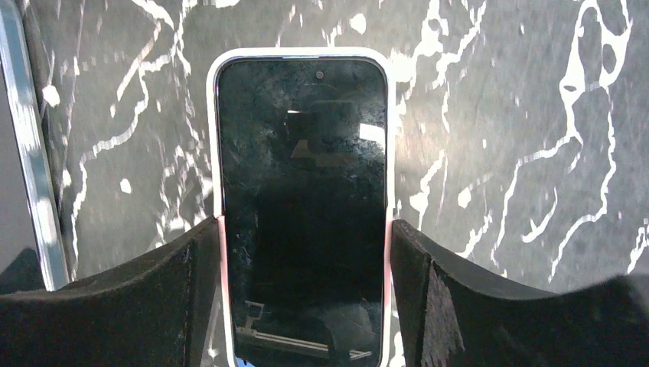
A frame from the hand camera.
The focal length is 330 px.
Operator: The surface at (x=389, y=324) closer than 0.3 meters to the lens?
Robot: Yes.
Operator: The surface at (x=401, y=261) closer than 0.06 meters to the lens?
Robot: No.
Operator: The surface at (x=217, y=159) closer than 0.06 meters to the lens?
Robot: No.
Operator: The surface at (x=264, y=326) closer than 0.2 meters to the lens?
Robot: Yes.
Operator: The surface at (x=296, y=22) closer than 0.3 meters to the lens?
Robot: Yes.
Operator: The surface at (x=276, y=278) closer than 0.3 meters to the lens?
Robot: Yes.
